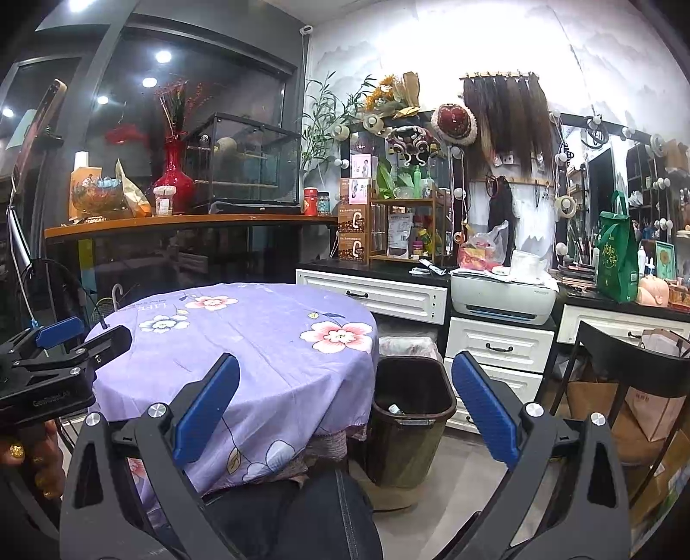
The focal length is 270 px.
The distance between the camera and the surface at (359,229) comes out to 145 cm.
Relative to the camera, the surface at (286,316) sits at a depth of 66 cm.
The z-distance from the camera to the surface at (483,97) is 99 cm.
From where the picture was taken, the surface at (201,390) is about 8 cm away.
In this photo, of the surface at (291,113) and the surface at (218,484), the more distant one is the surface at (291,113).
